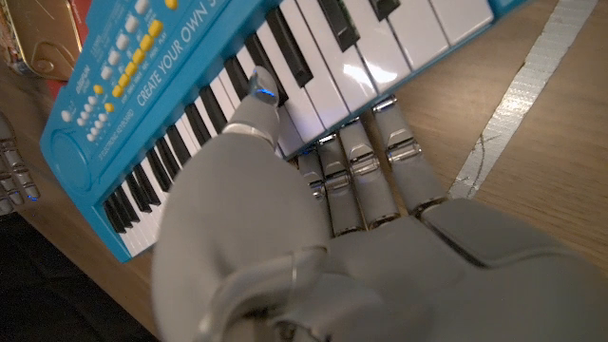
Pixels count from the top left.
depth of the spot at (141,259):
465mm
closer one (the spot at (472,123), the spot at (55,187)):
the spot at (472,123)
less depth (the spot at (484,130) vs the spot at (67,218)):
the spot at (484,130)
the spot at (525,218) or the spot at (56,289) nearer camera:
the spot at (525,218)
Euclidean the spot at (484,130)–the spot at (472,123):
10mm
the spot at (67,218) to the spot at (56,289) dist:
197mm
